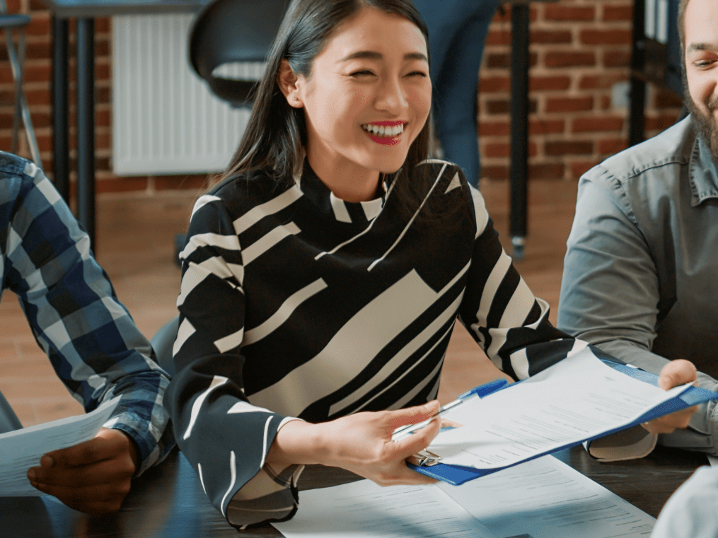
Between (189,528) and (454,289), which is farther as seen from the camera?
(454,289)

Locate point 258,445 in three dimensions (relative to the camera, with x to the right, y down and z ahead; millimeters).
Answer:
(-94, 166, 1206)

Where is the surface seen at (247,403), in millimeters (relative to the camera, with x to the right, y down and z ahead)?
(-111, 133, 1272)

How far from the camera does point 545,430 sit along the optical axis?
118 cm

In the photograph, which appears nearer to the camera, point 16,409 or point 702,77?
point 702,77

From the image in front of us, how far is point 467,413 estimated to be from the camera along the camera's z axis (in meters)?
1.25

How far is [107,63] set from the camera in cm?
468

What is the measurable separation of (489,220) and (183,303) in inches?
16.5

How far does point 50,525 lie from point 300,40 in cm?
62

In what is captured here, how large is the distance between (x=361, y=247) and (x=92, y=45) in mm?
2517

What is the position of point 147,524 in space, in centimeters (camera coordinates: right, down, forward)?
(-20, 24, 119)

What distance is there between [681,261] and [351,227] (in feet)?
1.44

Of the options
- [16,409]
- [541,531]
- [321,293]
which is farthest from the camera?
[16,409]

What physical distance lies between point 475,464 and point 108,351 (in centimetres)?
55

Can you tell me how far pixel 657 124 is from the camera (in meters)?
5.07

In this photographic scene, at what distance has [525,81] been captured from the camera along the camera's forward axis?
407 cm

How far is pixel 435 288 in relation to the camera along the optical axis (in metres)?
1.52

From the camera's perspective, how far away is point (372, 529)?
116 centimetres

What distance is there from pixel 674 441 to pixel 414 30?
0.55 meters

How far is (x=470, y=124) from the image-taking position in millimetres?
3901

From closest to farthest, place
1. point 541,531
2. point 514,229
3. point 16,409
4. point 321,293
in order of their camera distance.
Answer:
point 541,531
point 321,293
point 16,409
point 514,229

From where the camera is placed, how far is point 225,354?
4.42 feet
